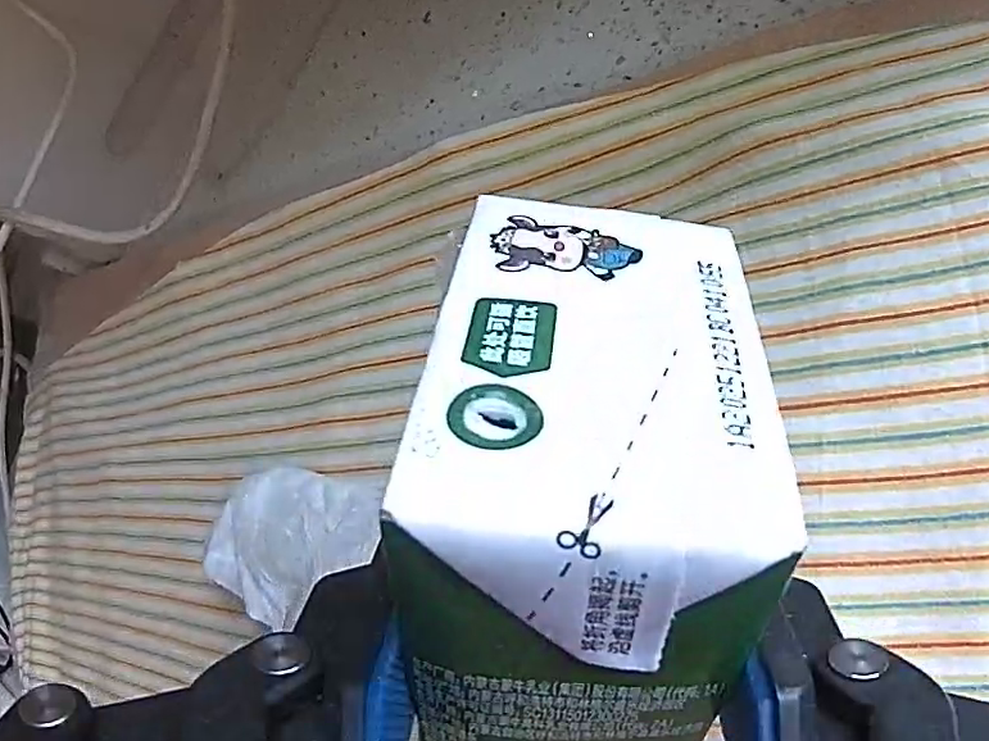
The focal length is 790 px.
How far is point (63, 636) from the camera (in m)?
0.35
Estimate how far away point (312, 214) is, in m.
0.31
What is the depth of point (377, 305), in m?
0.28
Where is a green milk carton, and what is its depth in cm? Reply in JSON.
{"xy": [597, 535], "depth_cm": 7.1}
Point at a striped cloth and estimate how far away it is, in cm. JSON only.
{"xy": [967, 223], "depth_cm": 16.4}
